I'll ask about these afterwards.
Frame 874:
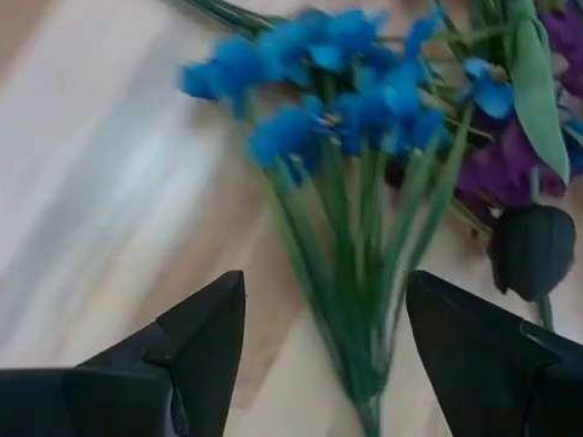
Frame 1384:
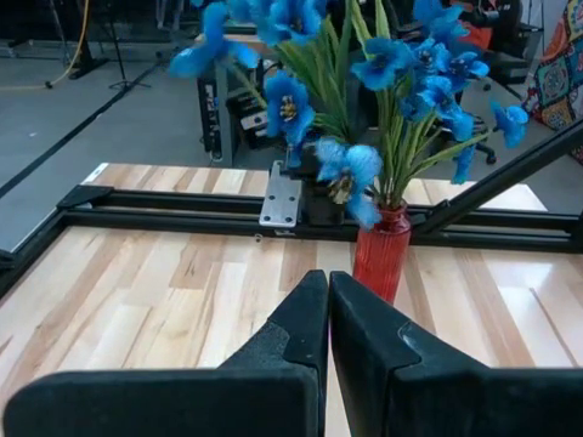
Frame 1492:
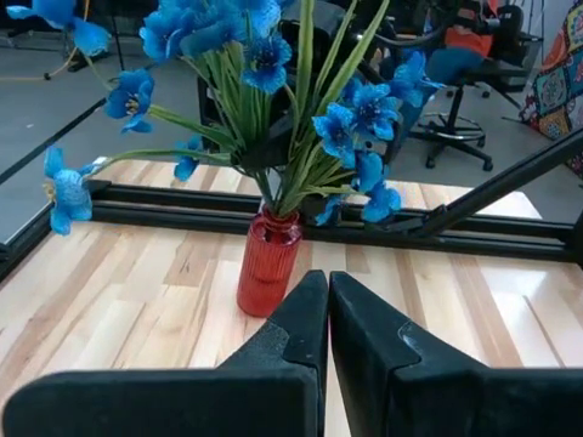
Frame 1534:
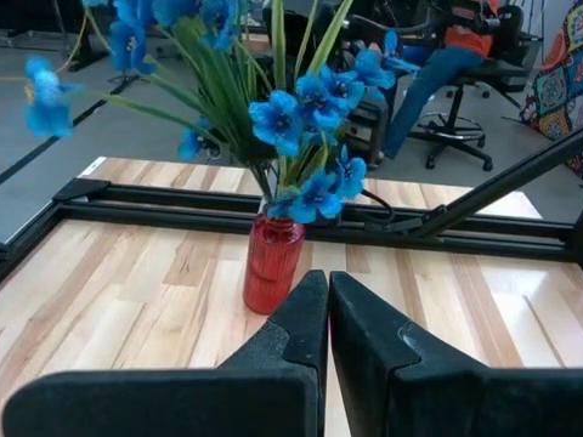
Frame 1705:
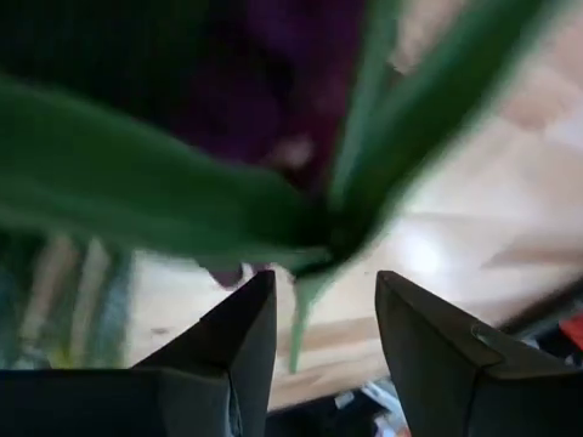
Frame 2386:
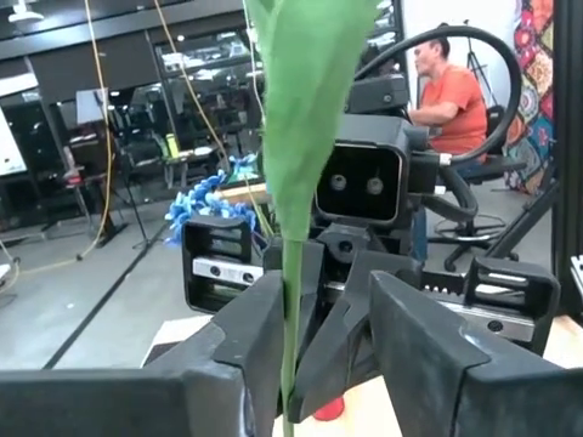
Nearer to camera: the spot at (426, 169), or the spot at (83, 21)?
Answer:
the spot at (426, 169)
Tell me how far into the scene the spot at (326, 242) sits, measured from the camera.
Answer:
197 millimetres
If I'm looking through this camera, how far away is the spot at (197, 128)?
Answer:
4524 millimetres
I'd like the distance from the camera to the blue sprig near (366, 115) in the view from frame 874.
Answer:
173 millimetres
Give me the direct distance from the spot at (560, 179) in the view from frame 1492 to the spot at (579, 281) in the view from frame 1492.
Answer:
2395 millimetres
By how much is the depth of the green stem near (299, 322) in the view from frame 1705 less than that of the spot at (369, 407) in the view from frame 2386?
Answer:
355 millimetres
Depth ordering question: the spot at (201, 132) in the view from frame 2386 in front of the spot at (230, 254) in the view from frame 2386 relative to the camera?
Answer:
no
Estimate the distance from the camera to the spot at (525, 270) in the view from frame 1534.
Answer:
513 millimetres
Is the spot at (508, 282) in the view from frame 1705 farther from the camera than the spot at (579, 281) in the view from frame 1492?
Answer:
no
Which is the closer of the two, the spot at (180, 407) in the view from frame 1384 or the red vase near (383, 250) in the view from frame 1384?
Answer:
the spot at (180, 407) in the view from frame 1384
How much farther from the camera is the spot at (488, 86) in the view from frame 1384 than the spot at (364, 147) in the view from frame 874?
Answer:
3372 millimetres
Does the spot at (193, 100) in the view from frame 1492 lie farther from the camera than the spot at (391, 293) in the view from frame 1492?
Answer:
yes
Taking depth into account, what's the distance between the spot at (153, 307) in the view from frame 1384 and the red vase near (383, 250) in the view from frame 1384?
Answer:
259 millimetres
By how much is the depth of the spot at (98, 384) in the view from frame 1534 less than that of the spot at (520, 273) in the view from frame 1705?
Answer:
254 millimetres
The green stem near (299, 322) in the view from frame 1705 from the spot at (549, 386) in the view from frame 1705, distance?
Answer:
157 millimetres
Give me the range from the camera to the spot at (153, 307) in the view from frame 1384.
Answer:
438 millimetres
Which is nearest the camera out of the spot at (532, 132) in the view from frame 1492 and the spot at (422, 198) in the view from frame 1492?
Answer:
the spot at (422, 198) in the view from frame 1492
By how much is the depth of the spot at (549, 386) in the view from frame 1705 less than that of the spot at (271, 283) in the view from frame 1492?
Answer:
364 millimetres
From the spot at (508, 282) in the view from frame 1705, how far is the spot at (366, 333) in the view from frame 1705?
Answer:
124 millimetres
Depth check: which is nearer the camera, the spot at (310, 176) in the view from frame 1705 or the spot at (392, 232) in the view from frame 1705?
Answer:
the spot at (310, 176) in the view from frame 1705
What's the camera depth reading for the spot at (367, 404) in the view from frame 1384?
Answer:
70 millimetres
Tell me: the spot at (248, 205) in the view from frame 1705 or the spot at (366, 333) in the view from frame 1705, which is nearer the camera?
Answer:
the spot at (248, 205) in the view from frame 1705
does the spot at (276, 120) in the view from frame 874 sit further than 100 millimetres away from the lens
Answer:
yes
